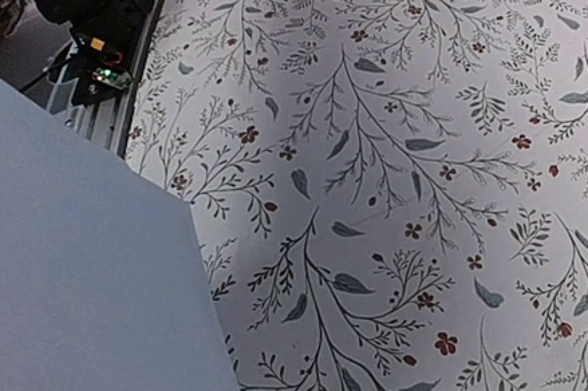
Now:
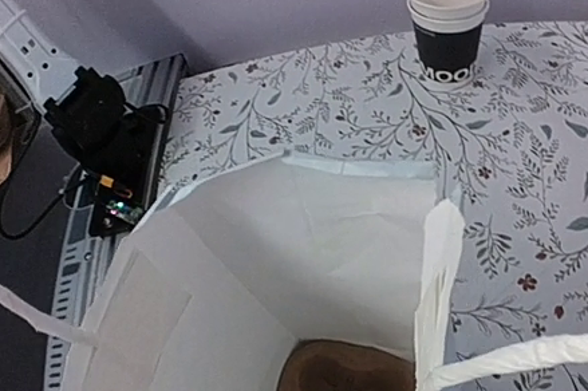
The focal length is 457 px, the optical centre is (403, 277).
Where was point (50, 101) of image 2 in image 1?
moved
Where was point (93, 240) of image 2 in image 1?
[75, 109]
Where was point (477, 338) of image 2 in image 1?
[472, 187]
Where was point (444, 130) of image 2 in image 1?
[439, 11]
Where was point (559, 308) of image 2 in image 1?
[553, 167]
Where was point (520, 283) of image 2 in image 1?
[514, 141]
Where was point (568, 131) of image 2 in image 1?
[560, 23]
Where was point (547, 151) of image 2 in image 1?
[539, 37]
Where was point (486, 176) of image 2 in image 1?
[480, 50]
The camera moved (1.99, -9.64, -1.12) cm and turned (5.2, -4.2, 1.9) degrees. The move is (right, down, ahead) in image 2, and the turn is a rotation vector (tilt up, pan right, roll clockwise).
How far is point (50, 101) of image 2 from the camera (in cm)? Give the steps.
Same point in image 1: it moved, so can't triangulate
Depth ≈ 33.8 cm
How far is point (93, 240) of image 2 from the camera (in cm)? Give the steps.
Same point in image 1: (75, 109)
Lens distortion: too large to triangulate
Depth ≈ 45.3 cm
